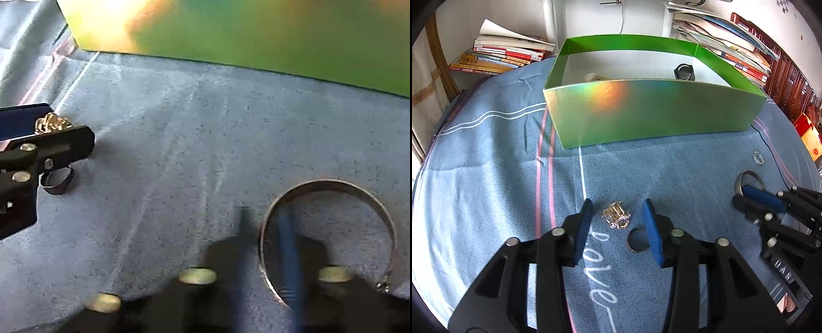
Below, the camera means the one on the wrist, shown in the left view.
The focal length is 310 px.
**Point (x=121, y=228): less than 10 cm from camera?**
No.

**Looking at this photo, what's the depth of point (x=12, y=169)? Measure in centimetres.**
10.7 cm.

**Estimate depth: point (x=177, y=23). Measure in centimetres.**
16.6 cm.

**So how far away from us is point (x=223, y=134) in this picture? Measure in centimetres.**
15.9 cm.

